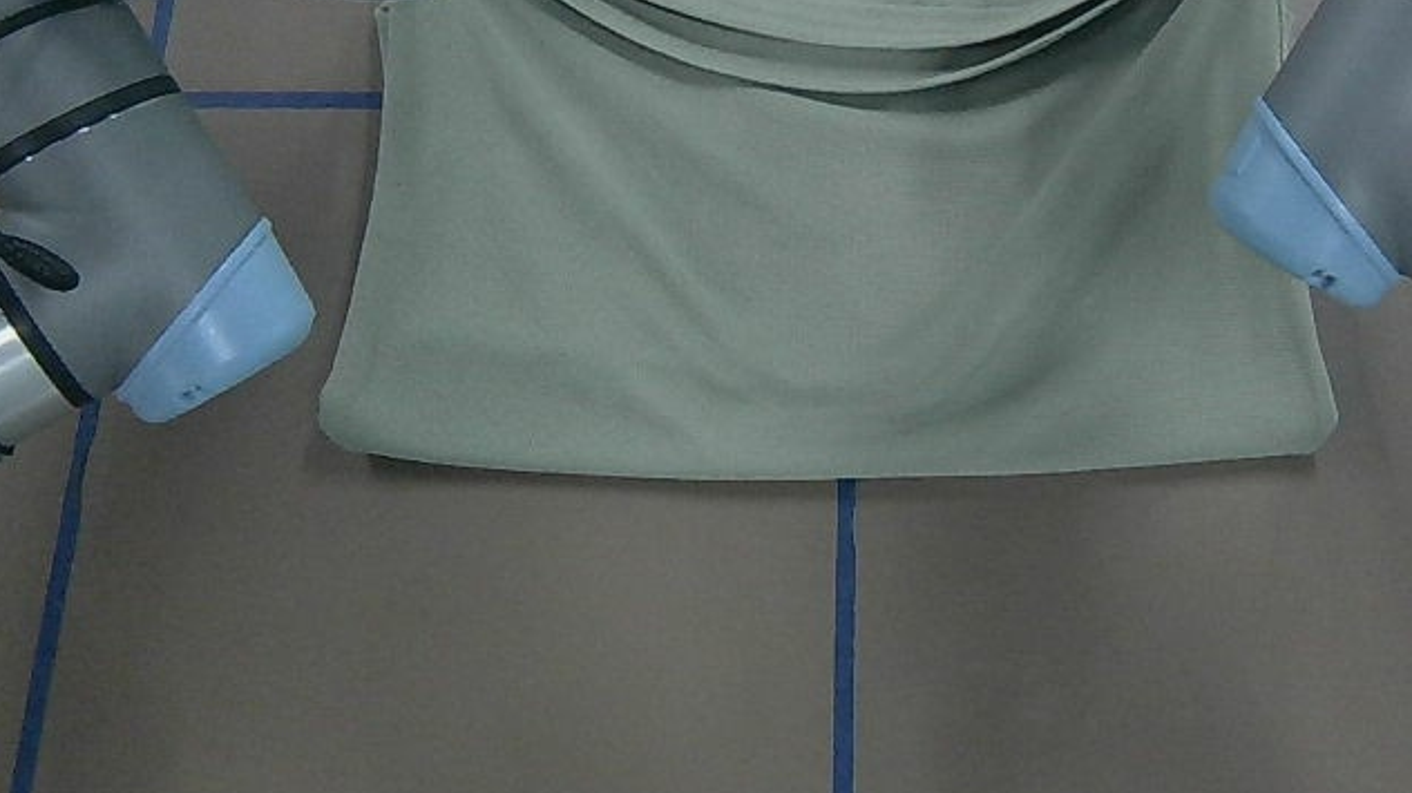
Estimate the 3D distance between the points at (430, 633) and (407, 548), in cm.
4.5
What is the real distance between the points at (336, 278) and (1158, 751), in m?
0.502
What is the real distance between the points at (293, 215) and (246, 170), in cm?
4.2
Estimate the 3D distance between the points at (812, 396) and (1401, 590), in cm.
32.0
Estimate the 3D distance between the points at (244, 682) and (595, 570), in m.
0.182
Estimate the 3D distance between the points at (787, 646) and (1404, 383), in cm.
35.9
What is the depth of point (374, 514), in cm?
81.3
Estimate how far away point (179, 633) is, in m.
0.789
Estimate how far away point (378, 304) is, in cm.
82.2
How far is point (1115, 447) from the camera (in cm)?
81.8
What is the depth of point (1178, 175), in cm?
86.5
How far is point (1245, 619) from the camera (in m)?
0.795
